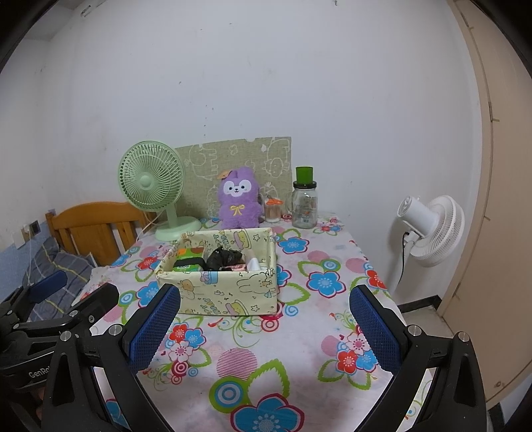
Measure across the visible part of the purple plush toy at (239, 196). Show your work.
True size ≈ 13.0 cm
Endpoints: (218, 198), (257, 196)
Size in the image = √((257 − 218)² + (198 − 196)²) = 39 px
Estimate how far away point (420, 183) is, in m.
0.694
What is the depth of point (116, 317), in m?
0.309
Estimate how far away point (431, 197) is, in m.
0.714
